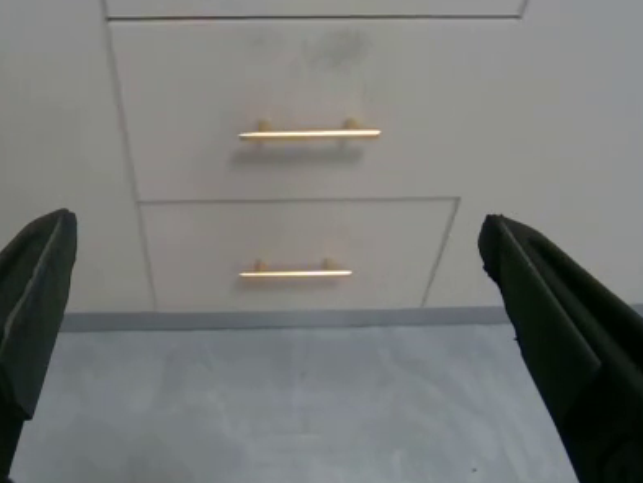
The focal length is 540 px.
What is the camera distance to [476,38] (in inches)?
22.20

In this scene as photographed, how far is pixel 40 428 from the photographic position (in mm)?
705

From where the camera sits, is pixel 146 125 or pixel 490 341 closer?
pixel 146 125

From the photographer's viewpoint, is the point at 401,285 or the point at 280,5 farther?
the point at 401,285

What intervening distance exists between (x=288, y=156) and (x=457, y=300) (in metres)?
0.399

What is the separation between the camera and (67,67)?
507mm

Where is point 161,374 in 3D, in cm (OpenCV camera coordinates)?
(-24.0, 19.9, 77.7)

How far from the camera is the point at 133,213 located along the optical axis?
25.58 inches

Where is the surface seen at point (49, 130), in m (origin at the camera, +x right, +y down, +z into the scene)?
(-0.298, -0.123, 0.552)

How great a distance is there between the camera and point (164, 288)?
0.759 metres

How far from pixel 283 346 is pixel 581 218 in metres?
0.451

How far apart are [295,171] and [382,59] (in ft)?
0.525

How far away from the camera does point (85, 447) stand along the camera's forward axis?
693mm

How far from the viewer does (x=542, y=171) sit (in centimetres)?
70.4

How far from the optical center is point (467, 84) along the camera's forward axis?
1.968ft

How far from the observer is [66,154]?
0.576m

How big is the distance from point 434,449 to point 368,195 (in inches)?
14.15

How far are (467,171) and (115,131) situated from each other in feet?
1.377

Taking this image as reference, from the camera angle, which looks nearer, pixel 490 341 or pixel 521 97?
pixel 521 97

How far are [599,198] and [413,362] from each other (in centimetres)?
33.5

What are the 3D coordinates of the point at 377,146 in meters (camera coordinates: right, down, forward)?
(0.062, -0.110, 0.638)
